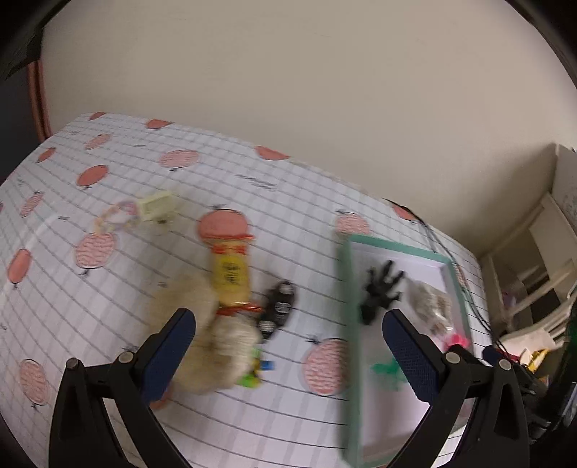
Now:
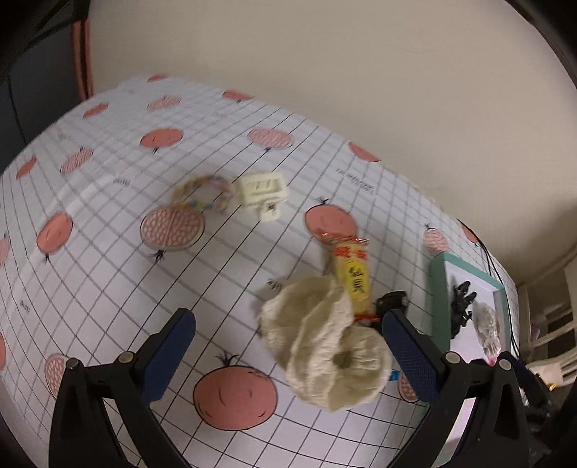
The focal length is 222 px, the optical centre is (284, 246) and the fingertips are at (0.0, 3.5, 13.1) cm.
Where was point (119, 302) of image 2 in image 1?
[62, 313]
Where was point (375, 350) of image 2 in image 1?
[233, 337]
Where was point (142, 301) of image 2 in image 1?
[76, 310]
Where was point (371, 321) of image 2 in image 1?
[253, 311]
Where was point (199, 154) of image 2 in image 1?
[120, 184]
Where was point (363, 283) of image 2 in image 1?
[238, 276]
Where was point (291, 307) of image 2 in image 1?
[166, 303]
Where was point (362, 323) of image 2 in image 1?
[240, 313]
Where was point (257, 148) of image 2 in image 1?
[166, 170]
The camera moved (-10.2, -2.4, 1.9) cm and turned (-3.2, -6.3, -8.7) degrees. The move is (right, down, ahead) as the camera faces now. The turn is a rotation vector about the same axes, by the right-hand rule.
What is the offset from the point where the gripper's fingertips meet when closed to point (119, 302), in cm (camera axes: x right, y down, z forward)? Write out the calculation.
Match in image 1: (62, 313)
Lens distortion: too large to triangulate
Depth ≈ 17.2 cm
Right of the camera ≈ -16.6 cm
Down from the camera ≈ 5.7 cm
From the fingertips = (right, down, depth) - fingertips = (-16.6, 5.7, 17.2) - (0.0, 3.5, 13.1) = (-16.6, 2.2, 4.1) cm
Between the fingers? no
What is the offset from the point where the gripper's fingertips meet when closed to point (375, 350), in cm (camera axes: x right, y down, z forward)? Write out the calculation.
Match in image 1: (233, 337)
Lens distortion: too large to triangulate
Depth ≈ 14.8 cm
Right of the camera ≈ 7.1 cm
Down from the camera ≈ 8.1 cm
From the fingertips = (right, down, depth) - fingertips = (7.1, 8.1, 14.8) - (0.0, 3.5, 13.1) = (7.1, 4.6, 1.7) cm
Between the fingers? no
